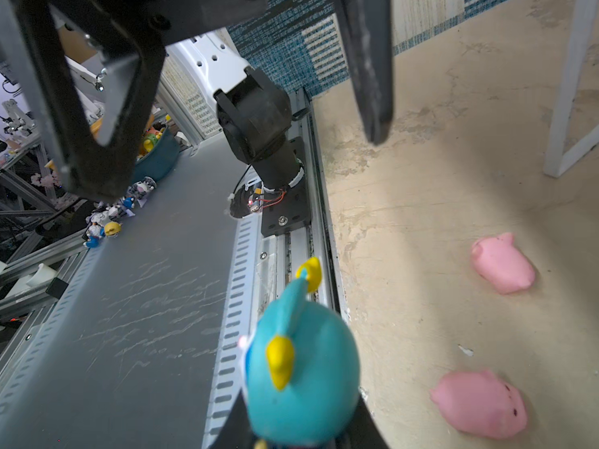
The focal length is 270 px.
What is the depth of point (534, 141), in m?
0.283
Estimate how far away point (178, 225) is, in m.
0.484
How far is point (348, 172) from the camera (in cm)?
38.3
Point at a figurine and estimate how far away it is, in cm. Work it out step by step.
Position in the image: (301, 357)
Opposite edges: (243, 357), (356, 349)
Apparent size = √((356 − 243)² + (357 − 349)²) = 113 px
Actual size ≈ 2.5 cm
Depth = focal length × actual size / apparent size = 270 × 2.5 / 113 = 6.0 cm
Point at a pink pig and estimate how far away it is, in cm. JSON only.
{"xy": [500, 263], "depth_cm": 20.0}
